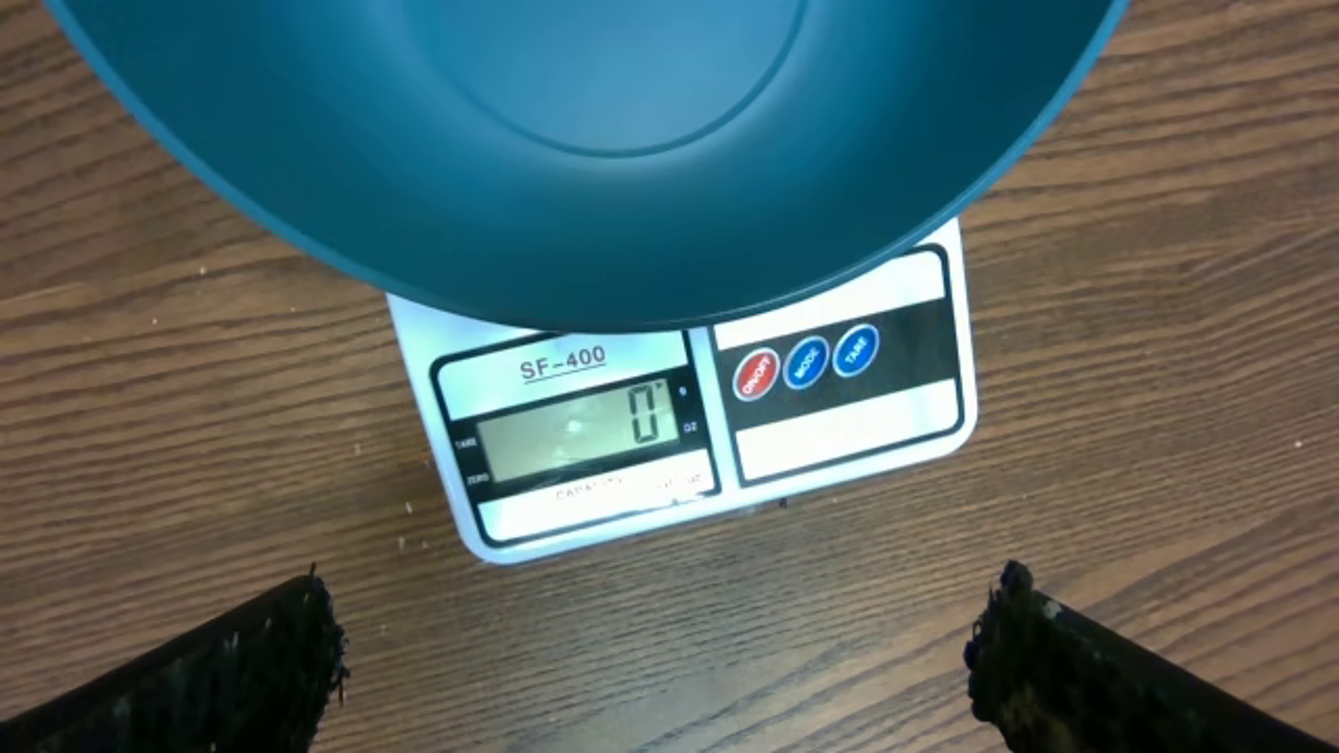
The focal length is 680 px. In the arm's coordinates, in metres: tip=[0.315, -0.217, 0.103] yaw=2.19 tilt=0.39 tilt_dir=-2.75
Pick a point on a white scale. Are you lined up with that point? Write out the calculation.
White scale: at (611, 436)
Where the gripper would land: (637, 474)
Error right in the image ≈ -0.007 m
Error up in the image ≈ 0.011 m
Image right, in the arm's axes = (cos(yaw), sin(yaw)) = (cos(2.19), sin(2.19)) = (-0.580, 0.814)
Image up, in the arm's axes = (-sin(yaw), cos(yaw)) = (-0.814, -0.580)
Move = error right × image right + error up × image up = -0.007 × (-0.580, 0.814) + 0.011 × (-0.814, -0.580) = (-0.005, -0.012) m
Target = tip + move = (0.315, -0.217) + (-0.005, -0.012) = (0.310, -0.229) m
Distance to move = √((-0.005)² + (-0.012)²) = 0.013 m
Lined up (within 0.02 m)? 0.013 < 0.02, so yes
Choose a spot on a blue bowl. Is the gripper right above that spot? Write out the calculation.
Blue bowl: at (601, 166)
Where the gripper would land: (637, 474)
Error right in the image ≈ -0.009 m
Error up in the image ≈ 0.082 m
Image right, in the arm's axes = (cos(yaw), sin(yaw)) = (cos(2.19), sin(2.19)) = (-0.580, 0.814)
Image up, in the arm's axes = (-sin(yaw), cos(yaw)) = (-0.814, -0.580)
Move = error right × image right + error up × image up = -0.009 × (-0.580, 0.814) + 0.082 × (-0.814, -0.580) = (-0.062, -0.055) m
Target = tip + move = (0.315, -0.217) + (-0.062, -0.055) = (0.253, -0.272) m
Distance to move = √((-0.062)² + (-0.055)²) = 0.083 m
Lined up (within 0.02 m)? 0.083 ≥ 0.02, so no
